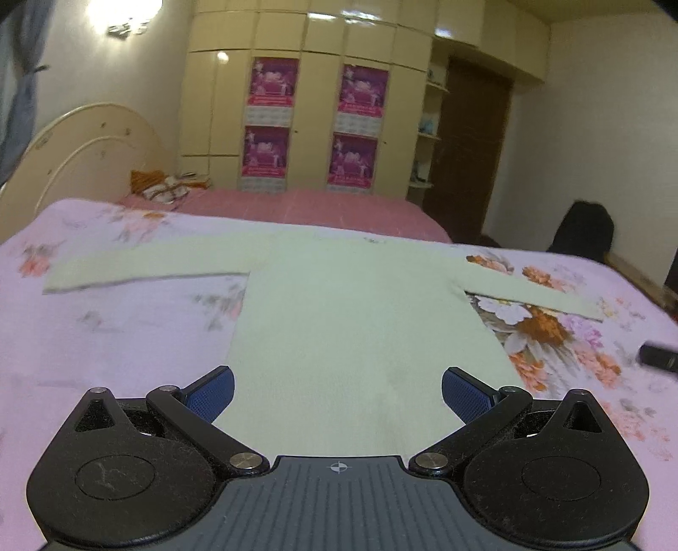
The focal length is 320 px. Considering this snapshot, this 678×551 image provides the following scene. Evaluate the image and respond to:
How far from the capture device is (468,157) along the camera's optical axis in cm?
306.3

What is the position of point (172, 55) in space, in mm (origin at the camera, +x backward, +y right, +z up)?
(-1674, -1272, 1827)

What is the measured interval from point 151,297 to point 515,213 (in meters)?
3.52

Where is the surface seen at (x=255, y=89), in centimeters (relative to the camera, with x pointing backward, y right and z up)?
(-216.1, -67.6, 167.3)

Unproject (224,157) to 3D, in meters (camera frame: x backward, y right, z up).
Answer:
(-2.434, -0.977, 1.167)

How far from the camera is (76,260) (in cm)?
44.1

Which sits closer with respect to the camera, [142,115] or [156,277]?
[156,277]

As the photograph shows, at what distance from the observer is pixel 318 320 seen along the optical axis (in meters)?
0.43

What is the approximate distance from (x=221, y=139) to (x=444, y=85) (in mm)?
2233

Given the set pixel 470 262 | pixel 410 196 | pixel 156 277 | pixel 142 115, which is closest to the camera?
pixel 156 277

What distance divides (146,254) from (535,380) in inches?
26.37

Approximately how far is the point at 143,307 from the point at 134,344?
8.1cm

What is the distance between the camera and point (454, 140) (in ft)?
9.69

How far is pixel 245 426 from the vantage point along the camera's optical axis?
0.27 m

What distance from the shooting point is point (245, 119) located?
228.8 cm

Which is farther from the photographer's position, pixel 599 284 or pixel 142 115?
pixel 142 115

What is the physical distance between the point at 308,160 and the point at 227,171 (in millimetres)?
714

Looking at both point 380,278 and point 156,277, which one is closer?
point 156,277

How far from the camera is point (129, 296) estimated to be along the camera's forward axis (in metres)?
0.41

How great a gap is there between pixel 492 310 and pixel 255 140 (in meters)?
2.49

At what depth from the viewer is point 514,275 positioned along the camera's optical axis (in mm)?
654

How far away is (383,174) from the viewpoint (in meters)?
2.67

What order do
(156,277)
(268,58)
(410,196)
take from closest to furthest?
(156,277)
(268,58)
(410,196)
